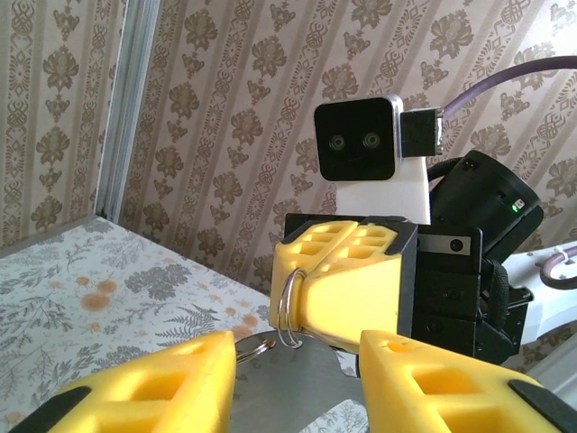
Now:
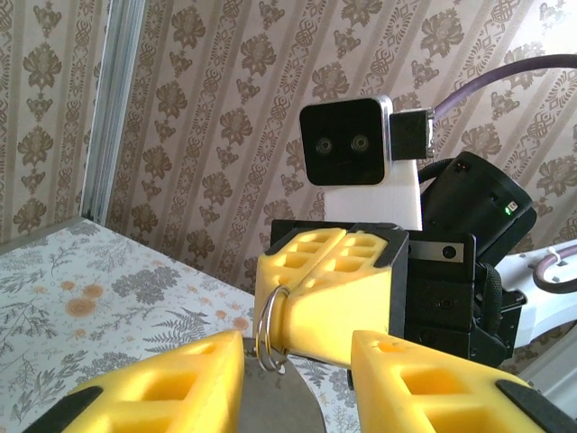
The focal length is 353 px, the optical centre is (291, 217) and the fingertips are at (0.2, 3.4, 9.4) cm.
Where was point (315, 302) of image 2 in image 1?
[330, 285]
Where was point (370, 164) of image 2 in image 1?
[380, 161]
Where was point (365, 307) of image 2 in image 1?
[376, 292]
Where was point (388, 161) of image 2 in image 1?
[398, 157]
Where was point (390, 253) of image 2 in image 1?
[400, 242]
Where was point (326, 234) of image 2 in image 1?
[339, 225]
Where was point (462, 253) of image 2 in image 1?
[469, 246]
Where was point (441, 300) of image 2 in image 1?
[448, 291]
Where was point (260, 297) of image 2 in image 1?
[278, 280]
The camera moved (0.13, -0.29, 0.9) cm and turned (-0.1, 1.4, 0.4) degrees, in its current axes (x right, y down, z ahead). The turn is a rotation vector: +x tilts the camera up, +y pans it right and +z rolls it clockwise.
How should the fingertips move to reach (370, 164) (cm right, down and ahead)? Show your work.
Same point in image 1: (380, 161)
Lens distortion: small
Corrected for the turn = (380, 161) rotated by (0.1, -1.4, -0.4) degrees = (371, 160)
Shift in y = 160 − 164 = -4 px, too small to triangulate
Depth ≈ 17.0 cm
Right of the camera = (x − centre x) × depth / focal length = (370 − 291) × 17.0 / 353 = 3.8 cm
Down from the camera = (y − centre y) × depth / focal length = (164 − 217) × 17.0 / 353 = -2.6 cm
Offset = (right, down, depth) − fingertips = (3.8, -2.6, 17.0) − (0.2, 3.4, 9.4) = (3.6, -6.0, 7.6) cm
Is that point where the fingertips would close? no
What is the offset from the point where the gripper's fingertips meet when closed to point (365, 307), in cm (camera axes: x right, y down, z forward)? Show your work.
Same point in image 1: (376, 292)
Lens distortion: small
Corrected for the turn = (376, 292) rotated by (0.1, -1.4, -0.4) degrees = (367, 290)
Shift in y = 290 − 307 = -17 px
Pixels from centre = 290 − 217 = 73 px
Depth = (focal length × move down − pixels from centre × move ahead) / shift = (353 × (-0.29) − 73 × 0.9) / (-17) = (-102.37 − 65.7) / (-17) = -168.07 / (-17) = 9.9 cm
Right of the camera = (x − centre x) × depth / focal length = (365 − 291) × 9.9 / 353 = 2.1 cm
Down from the camera = (y − centre y) × depth / focal length = (307 − 217) × 9.9 / 353 = 2.5 cm
Offset = (right, down, depth) − fingertips = (2.1, 2.5, 9.9) − (0.2, 3.4, 9.4) = (1.9, -0.9, 0.5) cm
Is that point where the fingertips would close? maybe
